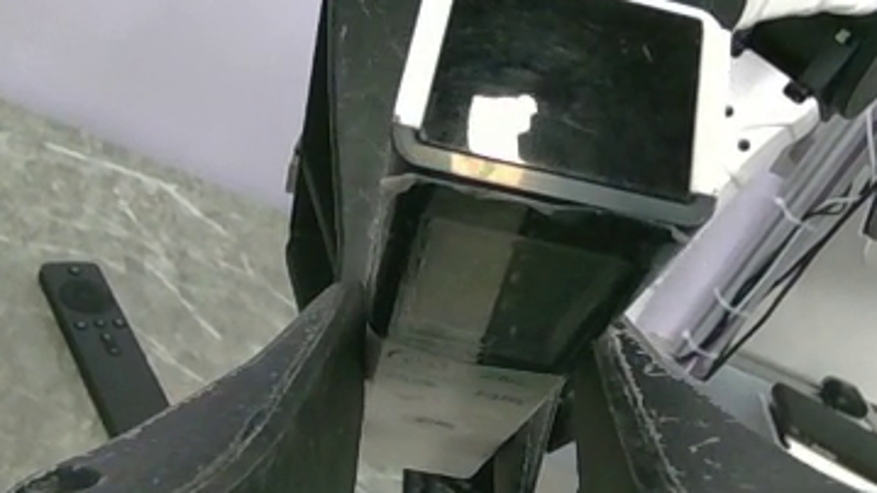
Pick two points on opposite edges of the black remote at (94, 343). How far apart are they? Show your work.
Real span ≈ 3.7 cm
Opposite edges: (73, 354), (128, 327)
Span in pixels = √((128 - 73)² + (354 - 327)²) = 61 px
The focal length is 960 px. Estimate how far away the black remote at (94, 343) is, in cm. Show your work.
Distance = focal length × real span / span in pixels = 960 × 3.7 / 61 = 58.2 cm
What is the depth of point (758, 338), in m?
1.034
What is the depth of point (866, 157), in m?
0.823
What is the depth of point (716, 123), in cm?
8.8
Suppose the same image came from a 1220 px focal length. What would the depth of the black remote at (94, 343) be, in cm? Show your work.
Distance = focal length × real span / span in pixels = 1220 × 3.7 / 61 = 74.0 cm
